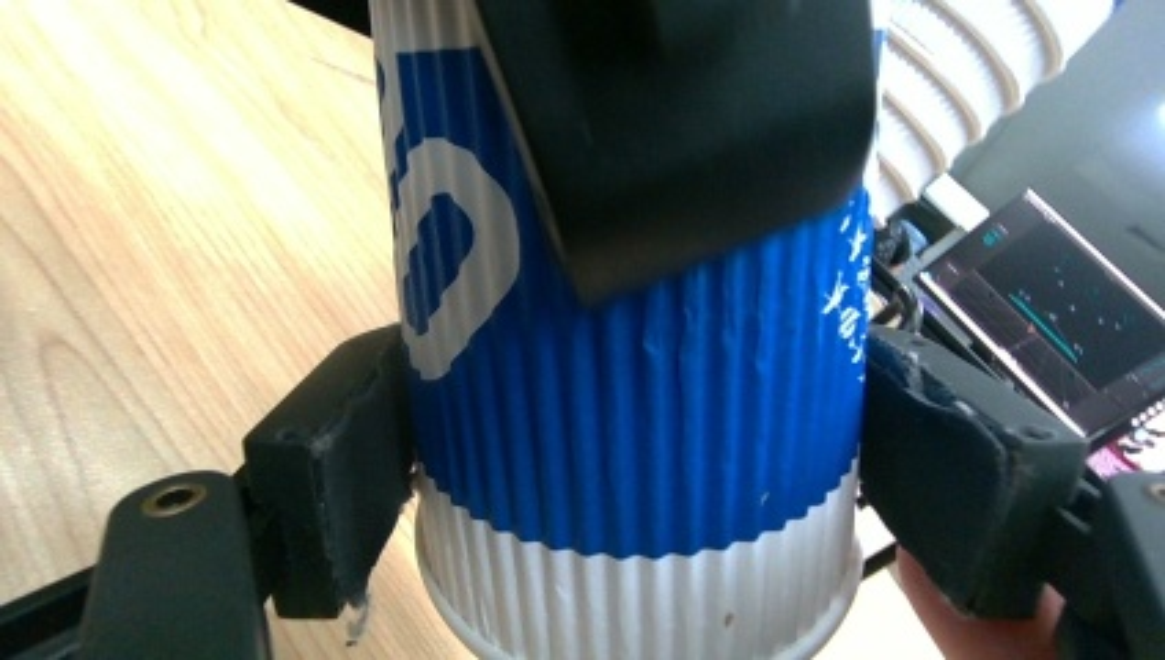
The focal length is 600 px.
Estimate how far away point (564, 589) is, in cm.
7.1
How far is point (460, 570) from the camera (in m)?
0.078
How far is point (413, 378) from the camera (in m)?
0.077
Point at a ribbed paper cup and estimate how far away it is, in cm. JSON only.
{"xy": [636, 424], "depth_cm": 6.3}
